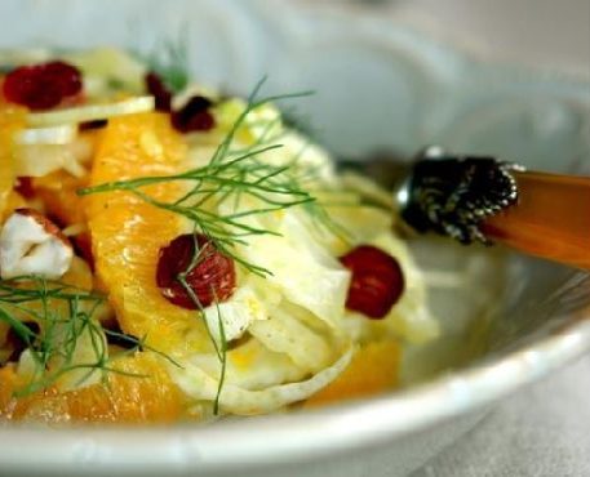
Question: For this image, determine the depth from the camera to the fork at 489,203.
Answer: Roughly 31.6 centimeters

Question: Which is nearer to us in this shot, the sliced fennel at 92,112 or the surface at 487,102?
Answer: The sliced fennel at 92,112

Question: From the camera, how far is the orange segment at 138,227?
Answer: Roughly 29.3 centimeters

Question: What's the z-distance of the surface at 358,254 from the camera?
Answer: Roughly 32.4 centimeters

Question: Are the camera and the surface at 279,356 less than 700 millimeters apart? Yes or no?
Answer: Yes

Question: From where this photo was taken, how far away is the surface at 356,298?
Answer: Roughly 31.4 centimeters

